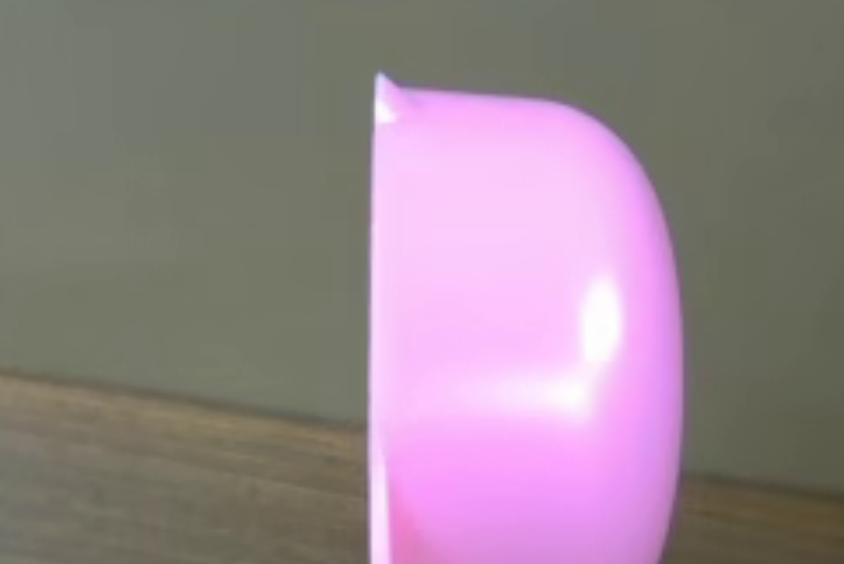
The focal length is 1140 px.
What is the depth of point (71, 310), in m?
0.497
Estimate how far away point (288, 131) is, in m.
0.422
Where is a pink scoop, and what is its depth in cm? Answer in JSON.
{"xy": [520, 250], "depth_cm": 11.2}
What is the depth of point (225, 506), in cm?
48.7
